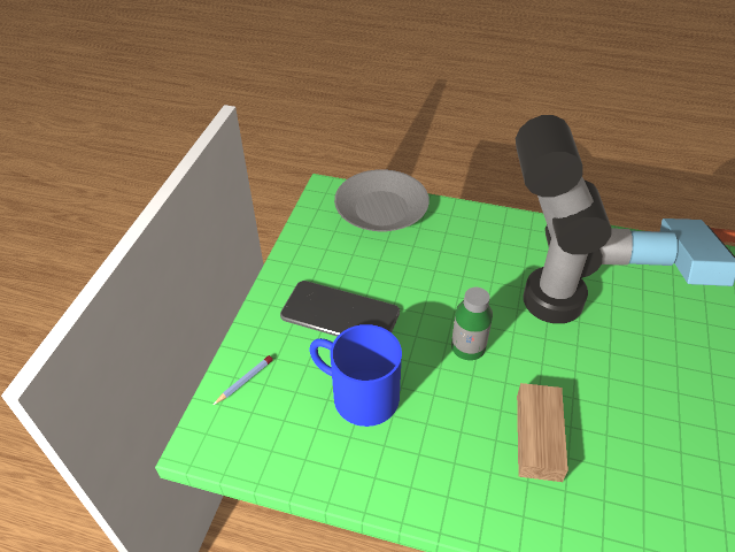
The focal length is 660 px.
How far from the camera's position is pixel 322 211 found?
1051mm

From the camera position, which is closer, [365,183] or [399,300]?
[399,300]

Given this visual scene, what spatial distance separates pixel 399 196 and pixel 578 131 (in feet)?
4.632

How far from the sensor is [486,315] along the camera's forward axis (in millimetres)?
800

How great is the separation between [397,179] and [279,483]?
1.759ft

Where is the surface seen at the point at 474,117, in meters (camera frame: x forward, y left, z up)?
(2.317, -0.377, 0.555)

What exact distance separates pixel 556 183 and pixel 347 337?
0.962 ft

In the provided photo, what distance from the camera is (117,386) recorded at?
2.917 ft

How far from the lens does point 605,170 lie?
2110 mm

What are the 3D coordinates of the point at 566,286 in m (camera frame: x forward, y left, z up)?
(0.857, -0.259, -0.014)

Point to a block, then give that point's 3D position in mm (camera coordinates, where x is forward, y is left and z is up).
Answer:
(541,432), at (748, -197, -178)

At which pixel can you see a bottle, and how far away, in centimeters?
[472,324], 80.0 centimeters

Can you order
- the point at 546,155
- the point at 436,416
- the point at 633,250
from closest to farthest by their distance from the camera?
the point at 546,155
the point at 436,416
the point at 633,250

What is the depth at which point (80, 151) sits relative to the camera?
2.203 m

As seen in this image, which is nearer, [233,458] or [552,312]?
[233,458]

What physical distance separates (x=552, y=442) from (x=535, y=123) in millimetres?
356

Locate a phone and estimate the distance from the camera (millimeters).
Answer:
(335, 309), 900 millimeters

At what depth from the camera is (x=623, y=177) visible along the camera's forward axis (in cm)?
208.5

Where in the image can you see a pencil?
[245, 378]

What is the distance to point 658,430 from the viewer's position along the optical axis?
780mm

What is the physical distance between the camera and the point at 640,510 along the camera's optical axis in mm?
715
